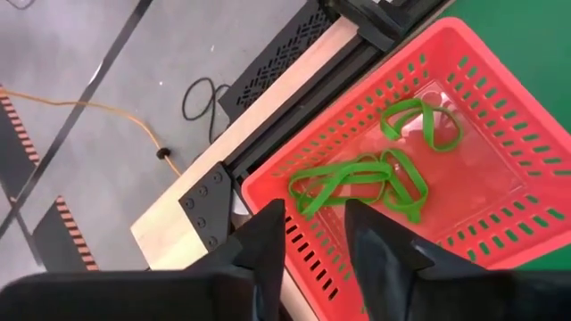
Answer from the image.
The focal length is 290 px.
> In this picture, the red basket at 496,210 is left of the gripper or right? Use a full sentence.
In this image, the red basket at 496,210 sits on the gripper's right.
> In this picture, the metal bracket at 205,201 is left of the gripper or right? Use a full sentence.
In this image, the metal bracket at 205,201 sits on the gripper's left.
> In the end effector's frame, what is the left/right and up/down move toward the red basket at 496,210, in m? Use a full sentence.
The sideways and vertical offset from the gripper's axis to the red basket at 496,210 is 0.115m right and 0.030m down.
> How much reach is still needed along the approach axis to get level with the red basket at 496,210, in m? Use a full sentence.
To be level with the red basket at 496,210, the gripper must still advance 0.056m.
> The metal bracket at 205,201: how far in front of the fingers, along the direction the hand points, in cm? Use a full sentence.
Along where the gripper points, the separation between its tips and the metal bracket at 205,201 is 12.5cm.
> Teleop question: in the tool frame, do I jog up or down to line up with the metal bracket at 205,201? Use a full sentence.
In the gripper's own frame, pointing straight at the metal bracket at 205,201 requires the gripper to move down.
